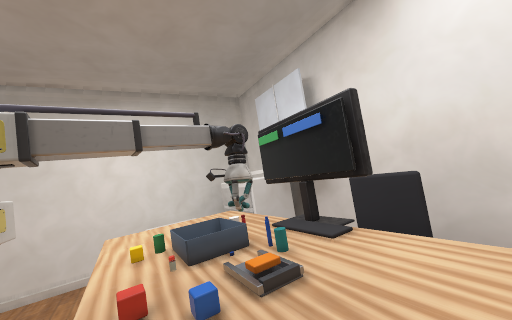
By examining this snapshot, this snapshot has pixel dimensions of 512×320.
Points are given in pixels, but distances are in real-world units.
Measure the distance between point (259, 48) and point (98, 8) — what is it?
1660mm

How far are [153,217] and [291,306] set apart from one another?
131.93 inches

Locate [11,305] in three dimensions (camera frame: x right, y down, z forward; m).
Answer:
(-2.689, 1.600, 2.459)

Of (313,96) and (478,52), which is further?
(313,96)

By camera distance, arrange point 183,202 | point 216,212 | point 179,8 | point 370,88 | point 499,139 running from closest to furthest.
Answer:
point 499,139
point 179,8
point 370,88
point 183,202
point 216,212

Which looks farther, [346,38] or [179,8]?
[346,38]

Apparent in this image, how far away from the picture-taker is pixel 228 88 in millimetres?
3896

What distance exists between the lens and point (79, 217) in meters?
2.927

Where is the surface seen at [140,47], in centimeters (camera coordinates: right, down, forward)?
(-125.3, -122.1, 242.7)

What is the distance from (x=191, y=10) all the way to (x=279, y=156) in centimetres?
168.8

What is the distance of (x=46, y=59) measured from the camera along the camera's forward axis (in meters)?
2.381

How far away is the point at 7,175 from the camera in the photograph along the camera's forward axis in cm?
264.4

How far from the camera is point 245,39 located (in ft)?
8.460

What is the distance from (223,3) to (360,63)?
4.643 ft

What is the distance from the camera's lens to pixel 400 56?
1.908 meters

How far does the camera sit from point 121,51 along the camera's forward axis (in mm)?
2444

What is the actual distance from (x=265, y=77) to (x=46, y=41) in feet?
8.525

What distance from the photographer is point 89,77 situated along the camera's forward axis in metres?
2.858

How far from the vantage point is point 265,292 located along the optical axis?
21.32 inches

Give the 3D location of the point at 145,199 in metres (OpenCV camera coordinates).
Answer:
(-1.653, 0.591, 3.345)

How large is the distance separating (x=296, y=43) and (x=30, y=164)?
2.963 metres

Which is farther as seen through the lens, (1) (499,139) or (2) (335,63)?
(2) (335,63)

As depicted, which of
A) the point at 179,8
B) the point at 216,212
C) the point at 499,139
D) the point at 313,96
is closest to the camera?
the point at 499,139
